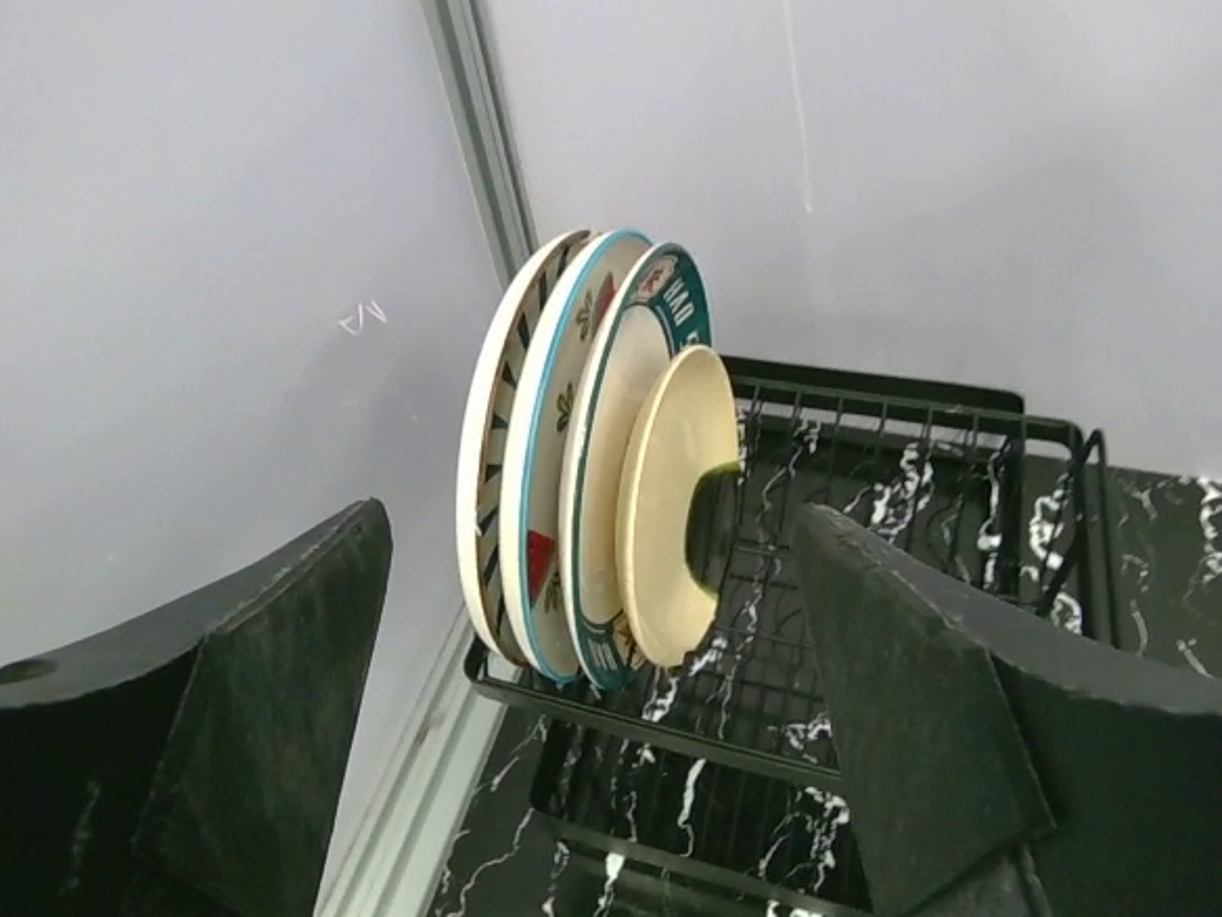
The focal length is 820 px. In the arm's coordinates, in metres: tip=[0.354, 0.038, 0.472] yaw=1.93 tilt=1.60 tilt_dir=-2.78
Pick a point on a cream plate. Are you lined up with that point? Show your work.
Cream plate: at (658, 315)
Spot straight below the gripper: below the picture
Offset right in the picture ≈ 0.007 m
Offset up in the picture ≈ 0.218 m
Picture right, in the arm's axes = (cos(yaw), sin(yaw)) = (cos(1.93), sin(1.93)) = (-0.352, 0.936)
Picture up, in the arm's axes = (-sin(yaw), cos(yaw)) = (-0.936, -0.352)
Move = offset right × picture right + offset up × picture up = 0.007 × (-0.352, 0.936) + 0.218 × (-0.936, -0.352) = (-0.207, -0.070) m
Goal = tip + move = (0.354, 0.038) + (-0.207, -0.070) = (0.147, -0.032) m
Distance to move = √((-0.207)² + (-0.070)²) = 0.219 m
Lined up (within 0.02 m)? 0.219 ≥ 0.02, so no
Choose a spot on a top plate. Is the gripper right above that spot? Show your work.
Top plate: at (513, 321)
Spot straight below the gripper: below the picture
Offset right in the picture ≈ -0.042 m
Offset up in the picture ≈ 0.143 m
Picture right, in the arm's axes = (cos(yaw), sin(yaw)) = (cos(1.93), sin(1.93)) = (-0.352, 0.936)
Picture up, in the arm's axes = (-sin(yaw), cos(yaw)) = (-0.936, -0.352)
Move = offset right × picture right + offset up × picture up = -0.042 × (-0.352, 0.936) + 0.143 × (-0.936, -0.352) = (-0.119, -0.090) m
Goal = tip + move = (0.354, 0.038) + (-0.119, -0.090) = (0.235, -0.052) m
Distance to move = √((-0.119)² + (-0.090)²) = 0.149 m
Lined up (within 0.02 m)? 0.149 ≥ 0.02, so no
